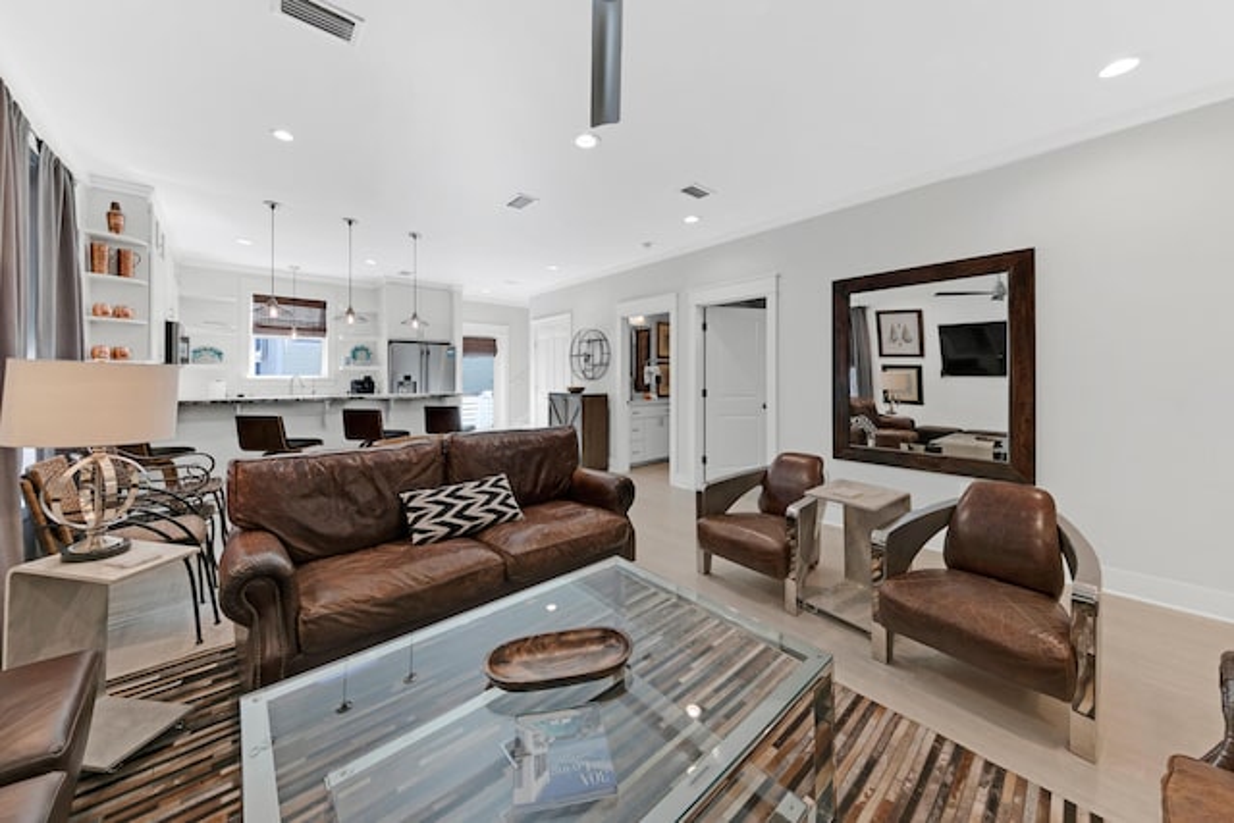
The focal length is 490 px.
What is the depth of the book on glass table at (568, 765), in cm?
123.1
